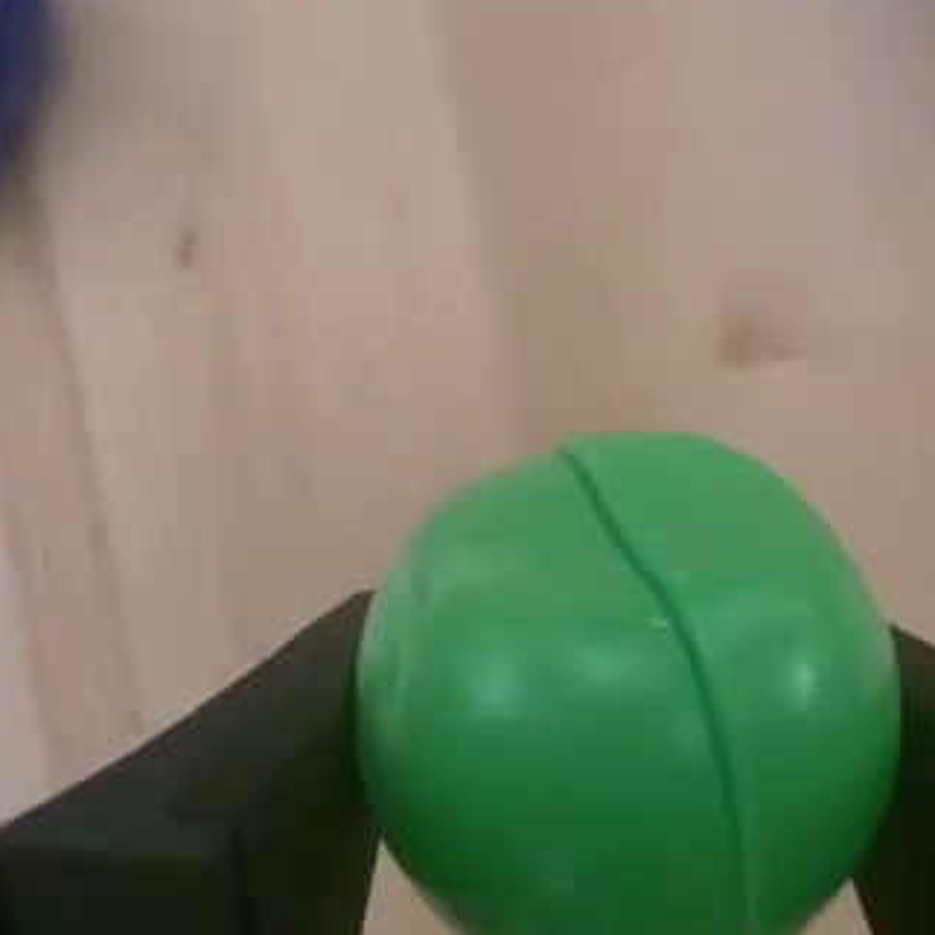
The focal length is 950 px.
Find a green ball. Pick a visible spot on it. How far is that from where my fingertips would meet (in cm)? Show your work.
Where the fingertips would meet: pixel (615, 648), depth ≈ 10.9 cm
Green ball: pixel (633, 709), depth ≈ 7.2 cm
Forward = object depth − fingertip depth = 7.2 − 10.9 = -3.7 cm
Right of the fingertips ≈ -0.2 cm
Down from the fingertips ≈ -0.2 cm
Straight-line distance = √(forward² + right² + down²) = √((-3.7)² + (-0.2)² + (-0.2)²) = 3.7 cm
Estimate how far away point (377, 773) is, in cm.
7.8
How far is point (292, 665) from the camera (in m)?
0.080
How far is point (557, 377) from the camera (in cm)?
21.3
